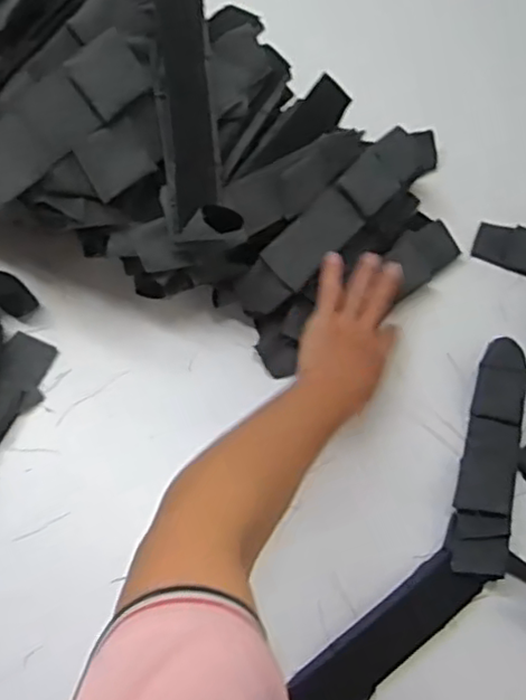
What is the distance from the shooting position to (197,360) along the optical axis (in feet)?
2.162

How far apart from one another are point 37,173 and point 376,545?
0.412m

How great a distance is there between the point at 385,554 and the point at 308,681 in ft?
0.413

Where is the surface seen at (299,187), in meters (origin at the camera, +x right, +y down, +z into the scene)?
(0.032, -0.143, 0.606)

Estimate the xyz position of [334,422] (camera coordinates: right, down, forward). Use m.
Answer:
(0.050, 0.051, 0.483)

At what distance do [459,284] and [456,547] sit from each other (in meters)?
0.265

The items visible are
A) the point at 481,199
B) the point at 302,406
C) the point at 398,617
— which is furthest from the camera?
the point at 481,199

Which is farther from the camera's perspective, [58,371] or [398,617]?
[58,371]

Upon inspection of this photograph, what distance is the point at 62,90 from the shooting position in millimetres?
492

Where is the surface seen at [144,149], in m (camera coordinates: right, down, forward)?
(-0.091, -0.154, 0.532)

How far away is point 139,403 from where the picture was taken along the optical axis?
2.116 feet

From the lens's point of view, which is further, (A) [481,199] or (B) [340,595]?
(A) [481,199]

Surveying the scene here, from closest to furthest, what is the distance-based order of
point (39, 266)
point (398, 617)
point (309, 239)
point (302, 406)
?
point (302, 406) → point (398, 617) → point (309, 239) → point (39, 266)

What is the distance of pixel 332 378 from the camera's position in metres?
0.500

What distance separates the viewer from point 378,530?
60.9cm

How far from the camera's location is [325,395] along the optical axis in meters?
0.481

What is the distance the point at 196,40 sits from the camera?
54.2 cm

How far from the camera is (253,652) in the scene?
265mm

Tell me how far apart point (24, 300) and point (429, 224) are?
0.403m

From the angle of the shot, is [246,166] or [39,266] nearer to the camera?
[246,166]

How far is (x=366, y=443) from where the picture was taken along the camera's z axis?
2.110 feet

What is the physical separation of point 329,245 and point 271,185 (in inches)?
2.98

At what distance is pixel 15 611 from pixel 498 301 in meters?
0.534
